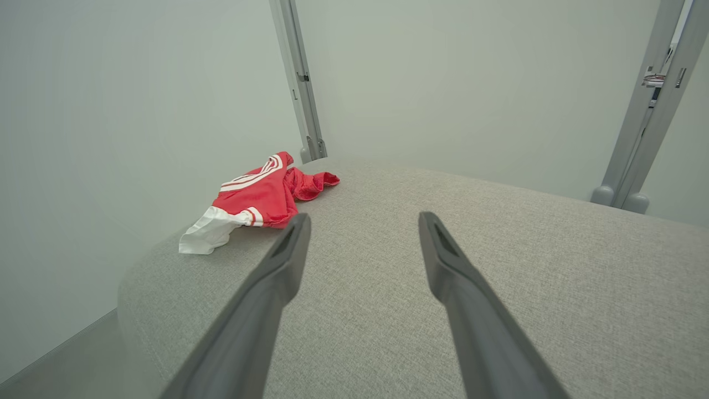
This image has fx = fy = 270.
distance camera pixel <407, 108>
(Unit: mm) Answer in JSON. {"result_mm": 873}
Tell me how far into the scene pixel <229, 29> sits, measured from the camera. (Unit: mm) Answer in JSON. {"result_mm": 770}
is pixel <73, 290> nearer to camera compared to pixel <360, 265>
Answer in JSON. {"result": false}
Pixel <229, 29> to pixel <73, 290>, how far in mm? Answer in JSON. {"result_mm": 787}
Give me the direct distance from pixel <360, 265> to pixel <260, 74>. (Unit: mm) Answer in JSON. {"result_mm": 796}
